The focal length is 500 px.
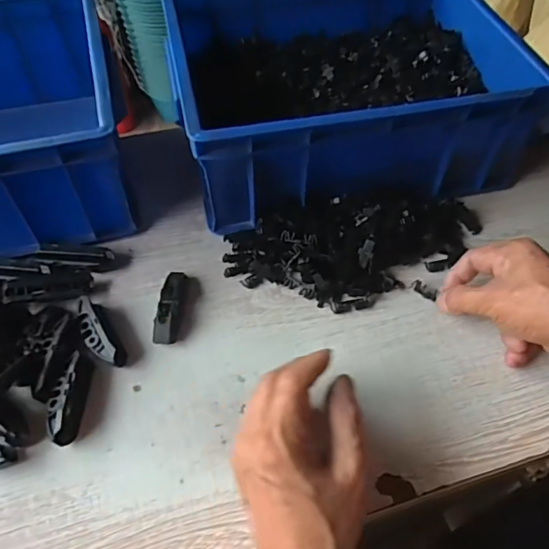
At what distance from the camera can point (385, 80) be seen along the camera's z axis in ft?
1.849

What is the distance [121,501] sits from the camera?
0.354 m

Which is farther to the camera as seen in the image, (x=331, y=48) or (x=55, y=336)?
(x=331, y=48)

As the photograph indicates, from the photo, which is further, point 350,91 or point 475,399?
point 350,91

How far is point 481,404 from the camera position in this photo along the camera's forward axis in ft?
1.274

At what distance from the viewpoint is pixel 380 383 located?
15.80 inches

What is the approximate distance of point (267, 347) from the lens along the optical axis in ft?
1.392

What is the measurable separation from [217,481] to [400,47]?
506mm

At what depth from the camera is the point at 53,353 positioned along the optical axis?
15.74 inches

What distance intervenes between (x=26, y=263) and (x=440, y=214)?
396 millimetres

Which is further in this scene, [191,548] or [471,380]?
[471,380]

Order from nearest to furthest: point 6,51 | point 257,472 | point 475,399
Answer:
point 257,472 < point 475,399 < point 6,51

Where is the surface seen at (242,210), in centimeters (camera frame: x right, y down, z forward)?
(-3.1, -6.2, 48.6)

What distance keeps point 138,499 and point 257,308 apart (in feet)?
0.581

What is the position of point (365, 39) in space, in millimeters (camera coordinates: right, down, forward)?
(110, -284, 593)

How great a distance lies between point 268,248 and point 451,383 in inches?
7.91

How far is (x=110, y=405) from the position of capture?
39.6 centimetres

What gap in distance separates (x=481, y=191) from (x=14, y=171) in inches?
17.38

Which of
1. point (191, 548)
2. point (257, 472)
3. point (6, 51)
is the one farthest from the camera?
point (6, 51)

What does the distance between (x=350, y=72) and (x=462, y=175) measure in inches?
7.16

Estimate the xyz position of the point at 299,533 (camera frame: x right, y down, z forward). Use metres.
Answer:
(0.014, 0.145, 0.281)

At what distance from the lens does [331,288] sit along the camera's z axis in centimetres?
44.6

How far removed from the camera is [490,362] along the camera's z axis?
1.351 feet
